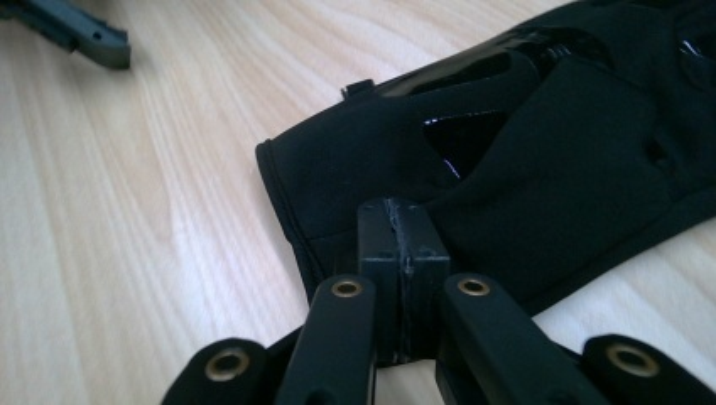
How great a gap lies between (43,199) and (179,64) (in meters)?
0.08

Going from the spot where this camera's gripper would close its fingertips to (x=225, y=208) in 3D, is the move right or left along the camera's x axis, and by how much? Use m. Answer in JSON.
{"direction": "left", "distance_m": 0.057}

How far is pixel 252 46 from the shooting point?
0.565 feet

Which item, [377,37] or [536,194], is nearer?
[536,194]

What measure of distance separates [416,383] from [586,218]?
64mm

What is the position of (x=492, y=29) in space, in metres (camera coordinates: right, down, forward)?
(0.059, -0.075, 0.159)

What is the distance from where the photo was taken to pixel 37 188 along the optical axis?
5.92 inches

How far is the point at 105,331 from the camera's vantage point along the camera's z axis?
0.12 metres

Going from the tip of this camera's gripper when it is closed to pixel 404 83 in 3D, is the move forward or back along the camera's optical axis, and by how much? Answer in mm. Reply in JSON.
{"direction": "forward", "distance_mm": 24}

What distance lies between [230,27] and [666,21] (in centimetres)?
18.1

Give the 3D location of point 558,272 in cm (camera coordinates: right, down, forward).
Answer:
(5.0, 1.8, 9.2)

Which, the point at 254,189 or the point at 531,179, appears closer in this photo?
the point at 531,179

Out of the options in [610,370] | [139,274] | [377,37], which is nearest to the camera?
[610,370]

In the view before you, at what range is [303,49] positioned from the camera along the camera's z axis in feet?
0.55

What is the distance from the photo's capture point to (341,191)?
11.0cm

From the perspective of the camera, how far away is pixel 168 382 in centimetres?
11.0

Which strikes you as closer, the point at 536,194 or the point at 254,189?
the point at 536,194

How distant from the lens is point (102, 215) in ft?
0.46

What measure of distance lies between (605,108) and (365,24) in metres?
0.11

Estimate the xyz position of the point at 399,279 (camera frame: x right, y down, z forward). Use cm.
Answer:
(0.8, 1.6, 7.4)

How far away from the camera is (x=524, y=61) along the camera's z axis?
0.13 m

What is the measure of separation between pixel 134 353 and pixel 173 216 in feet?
0.15

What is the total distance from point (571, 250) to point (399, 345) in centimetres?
5.2

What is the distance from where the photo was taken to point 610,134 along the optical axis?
10.5cm

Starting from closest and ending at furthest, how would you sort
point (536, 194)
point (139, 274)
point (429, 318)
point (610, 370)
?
1. point (610, 370)
2. point (429, 318)
3. point (536, 194)
4. point (139, 274)

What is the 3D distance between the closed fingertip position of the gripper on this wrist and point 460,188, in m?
0.03

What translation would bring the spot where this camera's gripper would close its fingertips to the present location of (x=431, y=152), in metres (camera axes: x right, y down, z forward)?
(0.014, -0.022, 0.003)
